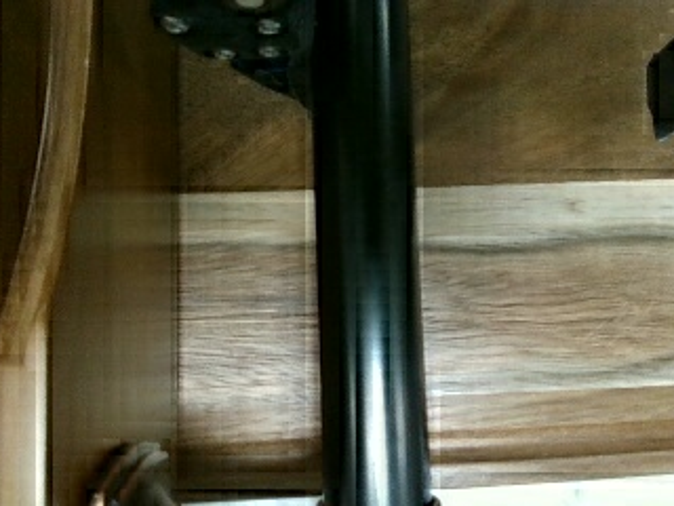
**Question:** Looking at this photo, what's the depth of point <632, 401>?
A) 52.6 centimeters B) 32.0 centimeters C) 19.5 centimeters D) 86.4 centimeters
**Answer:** C

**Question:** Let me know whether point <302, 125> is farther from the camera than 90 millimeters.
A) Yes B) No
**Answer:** A

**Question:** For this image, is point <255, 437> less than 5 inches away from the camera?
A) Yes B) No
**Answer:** B

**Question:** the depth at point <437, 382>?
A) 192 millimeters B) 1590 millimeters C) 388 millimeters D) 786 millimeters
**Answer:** A

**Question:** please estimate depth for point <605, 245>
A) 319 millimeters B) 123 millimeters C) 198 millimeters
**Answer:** C

